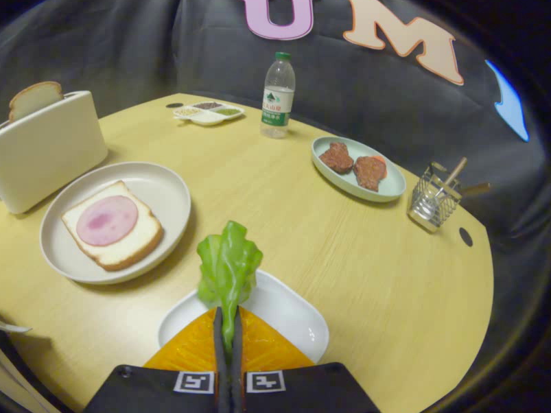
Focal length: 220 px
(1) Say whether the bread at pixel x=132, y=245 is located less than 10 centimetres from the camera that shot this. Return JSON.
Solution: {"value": false}
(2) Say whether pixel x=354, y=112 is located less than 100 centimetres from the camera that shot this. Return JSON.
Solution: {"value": true}
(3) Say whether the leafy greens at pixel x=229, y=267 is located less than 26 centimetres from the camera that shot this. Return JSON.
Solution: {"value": true}
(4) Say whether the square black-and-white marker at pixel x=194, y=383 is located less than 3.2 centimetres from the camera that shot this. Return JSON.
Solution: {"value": false}
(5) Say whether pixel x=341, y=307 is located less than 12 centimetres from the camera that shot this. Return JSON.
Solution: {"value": false}
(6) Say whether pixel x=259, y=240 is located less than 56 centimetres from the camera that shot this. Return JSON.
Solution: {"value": true}
